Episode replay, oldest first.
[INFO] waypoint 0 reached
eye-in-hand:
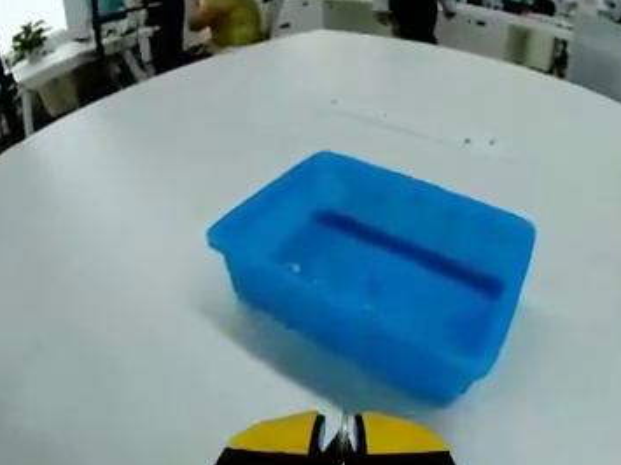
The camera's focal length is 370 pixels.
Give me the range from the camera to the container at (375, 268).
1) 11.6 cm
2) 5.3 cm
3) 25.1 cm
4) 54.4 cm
3
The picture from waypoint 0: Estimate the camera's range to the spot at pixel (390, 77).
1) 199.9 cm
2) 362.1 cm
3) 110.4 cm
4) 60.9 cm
4
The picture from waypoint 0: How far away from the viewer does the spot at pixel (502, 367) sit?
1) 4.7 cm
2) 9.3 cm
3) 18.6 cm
3
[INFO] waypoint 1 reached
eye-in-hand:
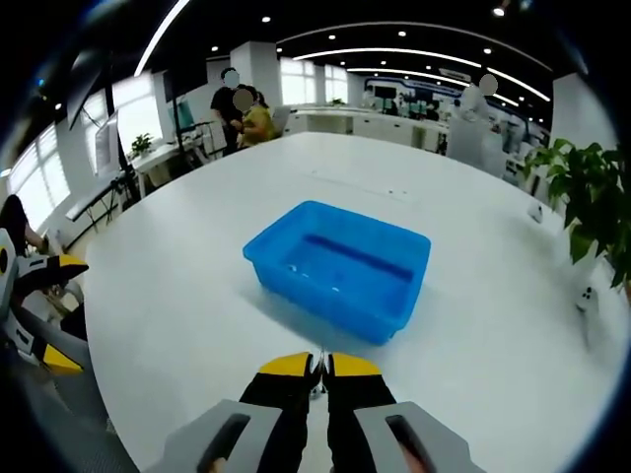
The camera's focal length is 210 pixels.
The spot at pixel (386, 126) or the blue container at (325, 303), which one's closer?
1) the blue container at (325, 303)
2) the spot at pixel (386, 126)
1
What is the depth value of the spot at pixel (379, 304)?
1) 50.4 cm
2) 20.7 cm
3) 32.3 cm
2
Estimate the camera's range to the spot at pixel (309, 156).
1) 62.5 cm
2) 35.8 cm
1
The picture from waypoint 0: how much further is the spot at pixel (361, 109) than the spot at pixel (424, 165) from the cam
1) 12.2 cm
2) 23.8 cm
1
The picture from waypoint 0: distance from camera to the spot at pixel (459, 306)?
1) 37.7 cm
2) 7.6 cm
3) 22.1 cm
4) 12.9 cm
3
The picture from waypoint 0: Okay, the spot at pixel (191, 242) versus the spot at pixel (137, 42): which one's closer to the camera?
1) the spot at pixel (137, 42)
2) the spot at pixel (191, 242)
2
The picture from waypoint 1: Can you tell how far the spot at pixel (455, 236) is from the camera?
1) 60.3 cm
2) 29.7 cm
2
